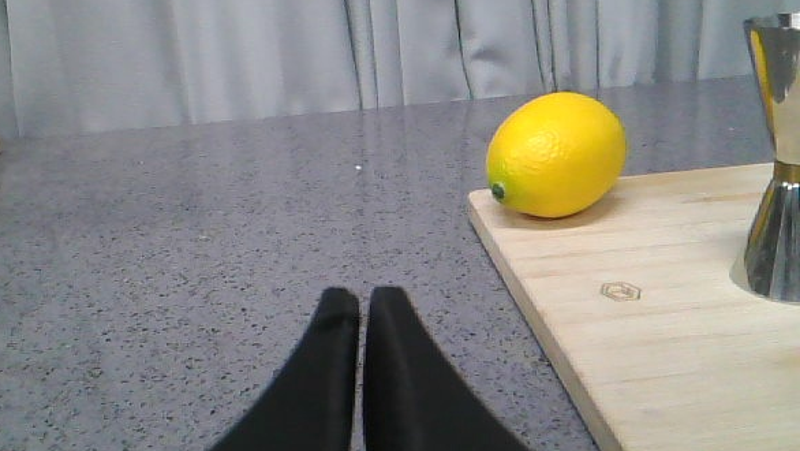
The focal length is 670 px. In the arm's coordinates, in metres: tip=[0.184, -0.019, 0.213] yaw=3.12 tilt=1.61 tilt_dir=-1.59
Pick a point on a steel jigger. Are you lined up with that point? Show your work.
Steel jigger: at (780, 172)
Spot straight below the gripper: below the picture
Error right in the picture ~ 0.177 m
Error up in the picture ~ 0.165 m
Picture right, in the arm's axes = (cos(yaw), sin(yaw)) = (cos(3.12), sin(3.12)) = (-1.000, 0.022)
Picture up, in the arm's axes = (-sin(yaw), cos(yaw)) = (-0.022, -1.000)
Move = error right * picture right + error up * picture up = 0.177 * (-1.000, 0.022) + 0.165 * (-0.022, -1.000) = (-0.181, -0.161) m
Goal = tip + move = (0.184, -0.019) + (-0.181, -0.161) = (0.003, -0.180) m
Length of the move = sqrt((-0.181)**2 + (-0.161)**2) = 0.242 m
Lined up (within 0.02 m)? 0.242 >= 0.02, so no
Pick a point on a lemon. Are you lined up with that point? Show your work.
Lemon: at (554, 152)
Spot straight below the gripper: below the picture
Error right in the picture ~ 0.103 m
Error up in the picture ~ 0.233 m
Picture right, in the arm's axes = (cos(yaw), sin(yaw)) = (cos(3.12), sin(3.12)) = (-1.000, 0.022)
Picture up, in the arm's axes = (-sin(yaw), cos(yaw)) = (-0.022, -1.000)
Move = error right * picture right + error up * picture up = 0.103 * (-1.000, 0.022) + 0.233 * (-0.022, -1.000) = (-0.108, -0.231) m
Goal = tip + move = (0.184, -0.019) + (-0.108, -0.231) = (0.076, -0.250) m
Length of the move = sqrt((-0.108)**2 + (-0.231)**2) = 0.255 m
Lined up (within 0.02 m)? 0.255 >= 0.02, so no
